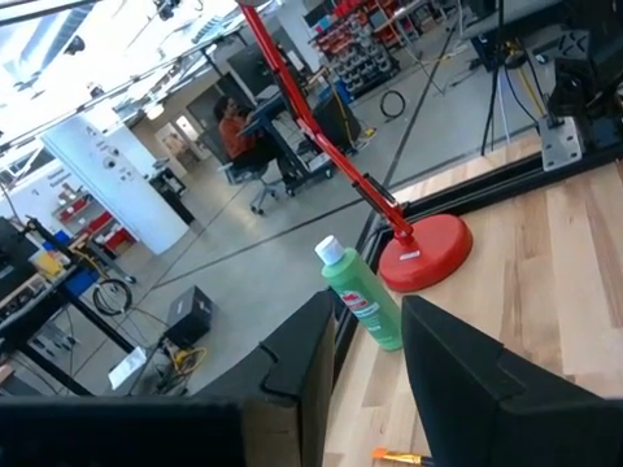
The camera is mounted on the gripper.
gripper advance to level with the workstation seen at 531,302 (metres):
0.307
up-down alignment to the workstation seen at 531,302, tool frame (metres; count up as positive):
-0.166
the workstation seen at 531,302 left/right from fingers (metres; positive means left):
-0.208
